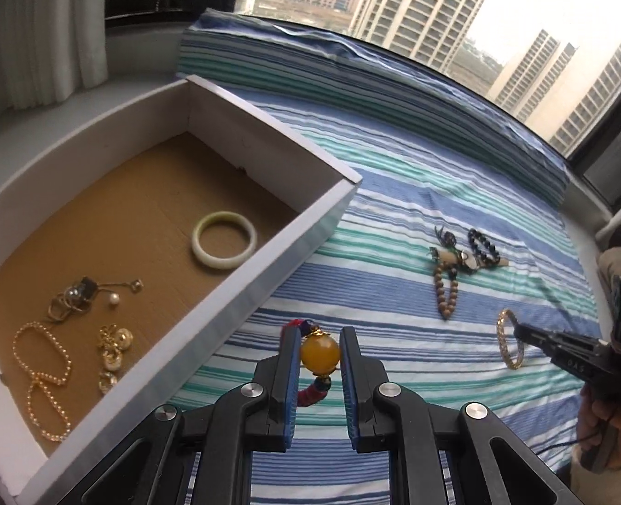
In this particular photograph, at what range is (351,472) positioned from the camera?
22.3cm

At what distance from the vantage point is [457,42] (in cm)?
54.2

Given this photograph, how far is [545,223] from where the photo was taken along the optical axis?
0.606 meters

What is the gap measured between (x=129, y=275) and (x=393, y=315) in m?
0.316

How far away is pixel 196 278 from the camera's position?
0.292m

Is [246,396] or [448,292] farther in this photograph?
[448,292]

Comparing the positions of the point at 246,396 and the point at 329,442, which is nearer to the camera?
the point at 246,396

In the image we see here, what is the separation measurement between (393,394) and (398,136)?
0.603 m

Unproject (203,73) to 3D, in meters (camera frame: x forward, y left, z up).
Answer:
(0.508, 0.237, 0.396)

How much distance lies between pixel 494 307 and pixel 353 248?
26.0cm

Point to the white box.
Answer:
(274, 275)

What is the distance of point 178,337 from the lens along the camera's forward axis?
0.555 feet

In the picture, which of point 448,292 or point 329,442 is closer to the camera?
point 329,442

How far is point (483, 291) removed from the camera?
1.305ft

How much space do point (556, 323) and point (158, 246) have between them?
714 mm

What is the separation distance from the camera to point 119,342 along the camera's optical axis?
22.8cm

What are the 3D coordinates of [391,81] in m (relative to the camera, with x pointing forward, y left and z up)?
(0.526, -0.175, 0.376)

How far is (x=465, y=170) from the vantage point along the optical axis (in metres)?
0.580
